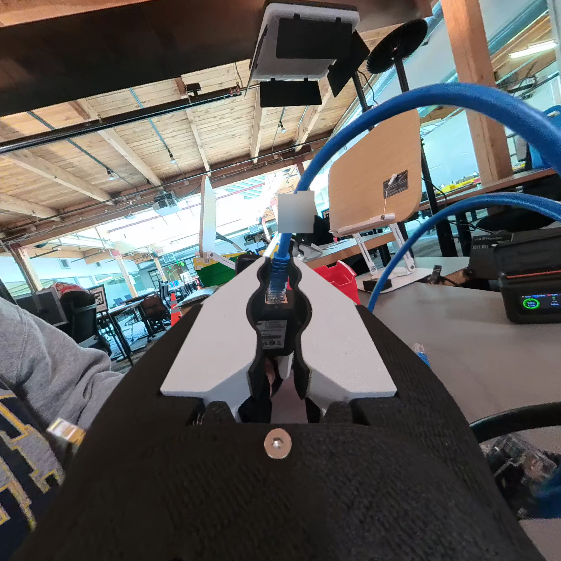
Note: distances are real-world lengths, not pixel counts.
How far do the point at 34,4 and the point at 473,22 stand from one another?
10.994 ft

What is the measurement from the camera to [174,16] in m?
1.814

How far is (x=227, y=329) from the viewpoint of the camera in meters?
0.084

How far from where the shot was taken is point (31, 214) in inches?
172.51

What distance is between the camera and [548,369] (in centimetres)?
21.1

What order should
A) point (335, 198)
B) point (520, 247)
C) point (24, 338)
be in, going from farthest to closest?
point (335, 198) > point (520, 247) > point (24, 338)

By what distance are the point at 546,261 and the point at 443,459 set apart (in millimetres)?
383

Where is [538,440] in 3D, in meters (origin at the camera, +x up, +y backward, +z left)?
(-0.109, -0.161, -0.176)

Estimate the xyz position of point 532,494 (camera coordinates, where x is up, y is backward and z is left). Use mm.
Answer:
(-88, -97, -103)

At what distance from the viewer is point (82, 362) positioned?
32.1 cm

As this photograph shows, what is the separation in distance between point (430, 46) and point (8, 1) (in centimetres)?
472.1

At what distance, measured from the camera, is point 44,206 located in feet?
15.797

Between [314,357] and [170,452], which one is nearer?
[170,452]

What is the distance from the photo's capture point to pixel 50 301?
1.890 meters

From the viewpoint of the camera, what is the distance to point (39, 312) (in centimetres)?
187.4

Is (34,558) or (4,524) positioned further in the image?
(4,524)

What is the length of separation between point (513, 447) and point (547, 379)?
4.34 inches

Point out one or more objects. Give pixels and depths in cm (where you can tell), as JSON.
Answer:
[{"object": "lit display", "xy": [534, 303], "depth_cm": 26.6}, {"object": "wooden stand", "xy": [376, 194], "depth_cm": 57.6}, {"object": "red bin", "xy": [337, 278]}]
